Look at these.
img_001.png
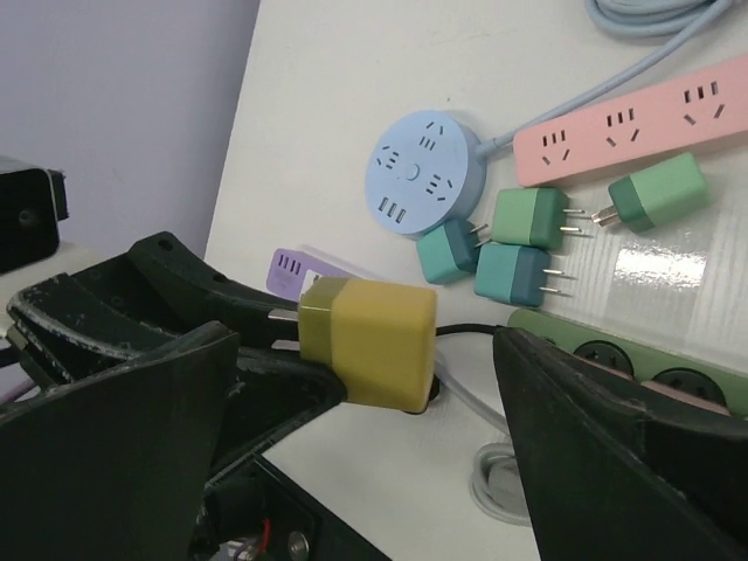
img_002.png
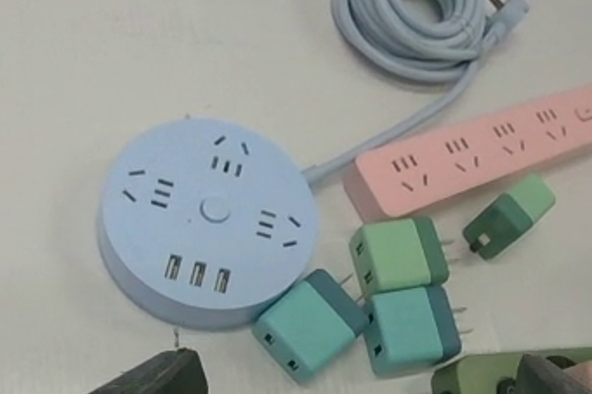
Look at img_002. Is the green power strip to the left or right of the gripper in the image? right
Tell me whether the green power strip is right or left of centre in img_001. right
